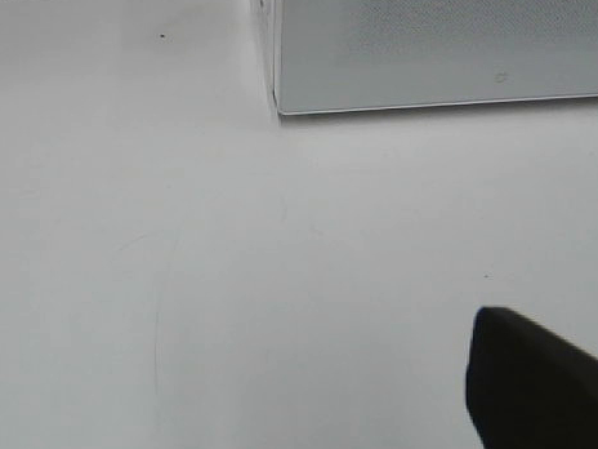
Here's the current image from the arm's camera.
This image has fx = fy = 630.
> Which horizontal and vertical shift centers the end effector on the microwave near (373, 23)? Use a full sentence.
The offset is 11.4 cm to the right and 4.2 cm up.
> What distance along the pointing axis separates the jaws from the microwave? Tell me briefly.
About 38.2 cm, forward only.
